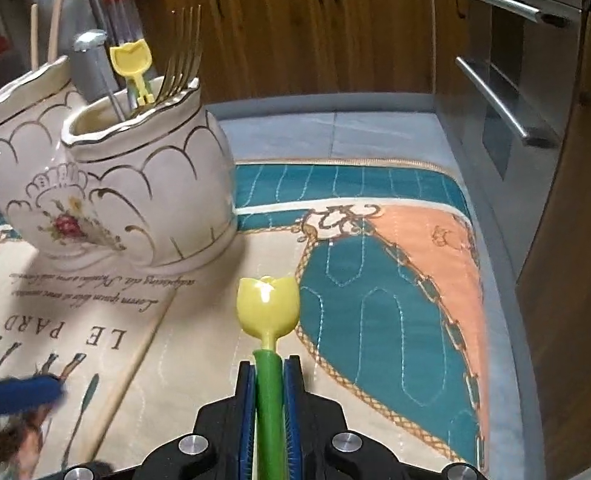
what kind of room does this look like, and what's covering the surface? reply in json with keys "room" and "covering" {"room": "kitchen", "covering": "quilted patterned cloth"}
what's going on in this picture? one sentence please a gripper is holding a green-handled utensil with a yellow tulip-shaped top over a patterned cloth, next to white ceramic pots with utensils in them.
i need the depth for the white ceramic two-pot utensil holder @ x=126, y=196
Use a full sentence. In camera coordinates, the white ceramic two-pot utensil holder @ x=126, y=196 has a depth of 165 millimetres.
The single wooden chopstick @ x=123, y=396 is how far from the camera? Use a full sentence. From where the picture was taken, the single wooden chopstick @ x=123, y=396 is about 154 millimetres away.
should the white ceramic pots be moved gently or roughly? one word gently
